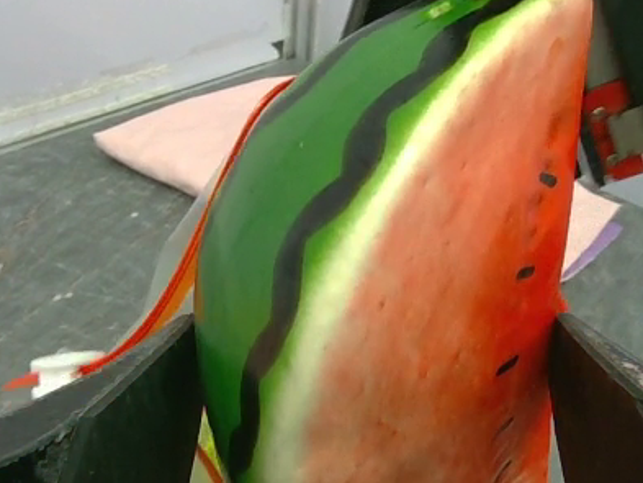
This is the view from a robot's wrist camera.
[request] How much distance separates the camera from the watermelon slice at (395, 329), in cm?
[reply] 9.0 cm.
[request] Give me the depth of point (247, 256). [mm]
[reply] 95 mm.
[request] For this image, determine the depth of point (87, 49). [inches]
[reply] 27.8 in.
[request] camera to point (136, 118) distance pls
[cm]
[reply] 64.0 cm.
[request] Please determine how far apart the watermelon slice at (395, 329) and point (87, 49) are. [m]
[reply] 0.703 m.
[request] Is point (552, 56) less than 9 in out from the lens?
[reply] Yes.
